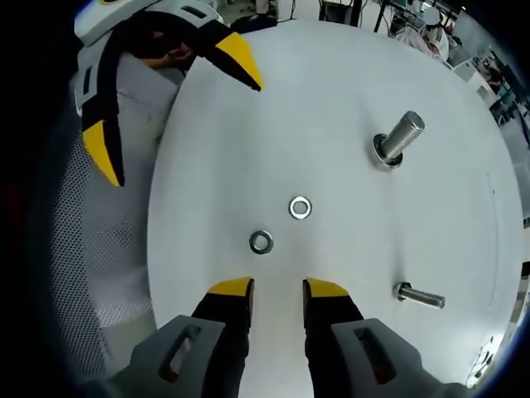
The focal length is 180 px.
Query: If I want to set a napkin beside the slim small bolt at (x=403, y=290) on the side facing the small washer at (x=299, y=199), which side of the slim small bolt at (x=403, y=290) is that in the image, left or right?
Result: left
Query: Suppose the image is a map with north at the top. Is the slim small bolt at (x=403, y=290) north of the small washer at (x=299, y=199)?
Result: no
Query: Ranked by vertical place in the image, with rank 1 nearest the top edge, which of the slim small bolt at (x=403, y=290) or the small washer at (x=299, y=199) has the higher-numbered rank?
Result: the slim small bolt
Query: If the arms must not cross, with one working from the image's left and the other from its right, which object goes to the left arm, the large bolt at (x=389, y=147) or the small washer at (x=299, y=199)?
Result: the small washer
